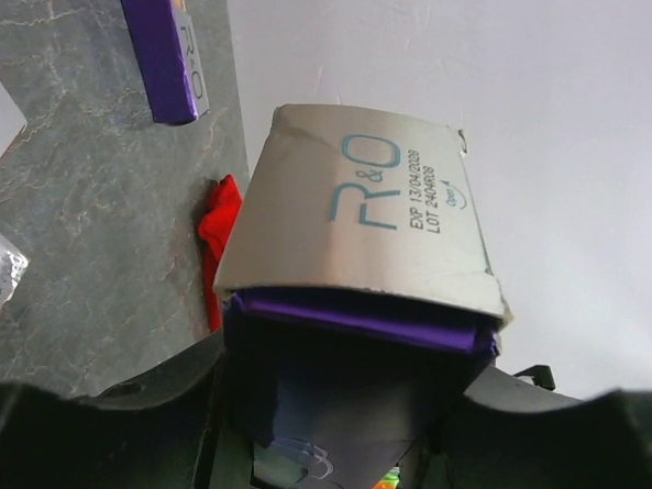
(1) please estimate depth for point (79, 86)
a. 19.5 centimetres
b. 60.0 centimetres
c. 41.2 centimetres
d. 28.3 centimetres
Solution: d.
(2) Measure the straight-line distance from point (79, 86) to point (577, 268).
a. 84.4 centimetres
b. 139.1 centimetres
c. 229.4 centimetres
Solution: a.
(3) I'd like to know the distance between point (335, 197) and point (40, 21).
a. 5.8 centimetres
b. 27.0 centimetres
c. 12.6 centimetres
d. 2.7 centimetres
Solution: b.
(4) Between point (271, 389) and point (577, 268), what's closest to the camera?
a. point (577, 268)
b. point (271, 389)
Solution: b.
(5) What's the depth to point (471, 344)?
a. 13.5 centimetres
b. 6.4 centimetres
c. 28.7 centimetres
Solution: b.
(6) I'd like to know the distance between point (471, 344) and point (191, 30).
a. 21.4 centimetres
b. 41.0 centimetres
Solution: b.
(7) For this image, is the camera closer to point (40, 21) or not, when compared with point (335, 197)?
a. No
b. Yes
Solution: a.
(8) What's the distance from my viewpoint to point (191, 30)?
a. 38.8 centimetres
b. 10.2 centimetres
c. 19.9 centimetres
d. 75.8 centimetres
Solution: a.
